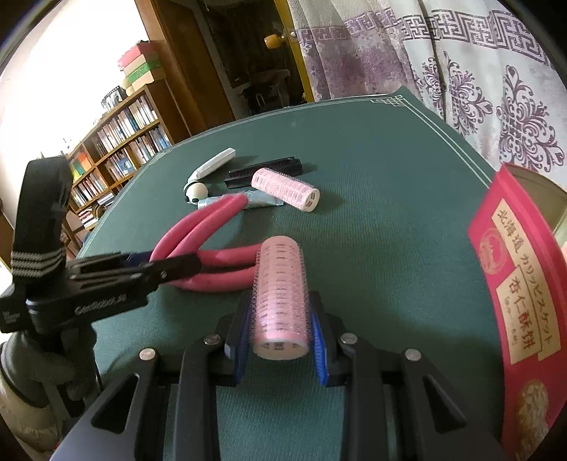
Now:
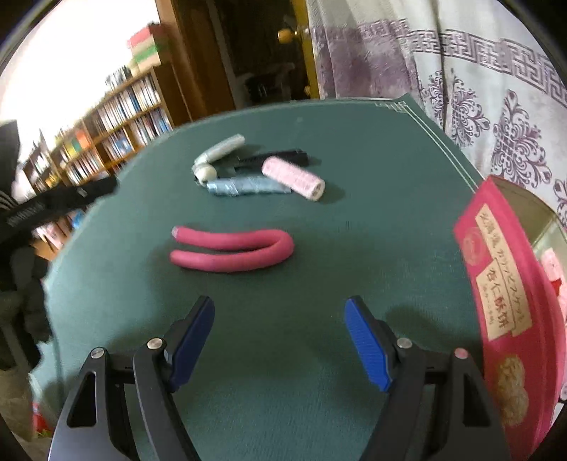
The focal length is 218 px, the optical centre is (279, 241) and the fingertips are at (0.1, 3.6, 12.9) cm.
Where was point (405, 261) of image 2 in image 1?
[415, 273]
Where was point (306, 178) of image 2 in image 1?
[297, 188]
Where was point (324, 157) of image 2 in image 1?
[321, 161]
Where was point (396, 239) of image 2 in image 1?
[403, 248]
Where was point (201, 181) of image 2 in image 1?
[192, 200]
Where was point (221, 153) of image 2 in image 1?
[211, 169]
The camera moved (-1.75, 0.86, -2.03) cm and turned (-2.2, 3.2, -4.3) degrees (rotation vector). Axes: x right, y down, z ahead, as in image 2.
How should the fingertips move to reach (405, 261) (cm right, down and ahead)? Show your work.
Match in image 1: (415, 273)
Lens distortion: too large to triangulate
Estimated depth ≈ 15.8 cm
Right of the camera ≈ 10.4 cm
Down from the camera ≈ 1.7 cm
Offset = (right, down, depth) - fingertips = (10.4, 1.7, 15.8) - (0.1, 3.6, 12.9) = (10.3, -1.9, 2.9) cm
Is that point where the fingertips would close? no
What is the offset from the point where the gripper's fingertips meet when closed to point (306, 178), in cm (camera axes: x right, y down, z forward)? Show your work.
Match in image 1: (297, 188)
Lens distortion: small
Without the rotation = (297, 188) rotated by (2.2, -3.2, 4.3) degrees = (289, 180)
Shift in x = 289 - 306 = -17 px
Pixels from centre = 289 - 279 = 10 px
Depth = (focal length × move right - pixels from centre × move ahead) / shift = (218 × (-1.75) - 10 × (-2.03)) / (-17) = (-381.5 - (-20.3)) / (-17) = -361.2 / (-17) = 21.2 cm
Right of the camera ≈ 2.7 cm
Down from the camera ≈ -6.4 cm
Offset = (right, down, depth) - fingertips = (2.7, -6.4, 21.2) - (0.1, 3.6, 12.9) = (2.6, -10.0, 8.3) cm
Is that point where the fingertips would close? no
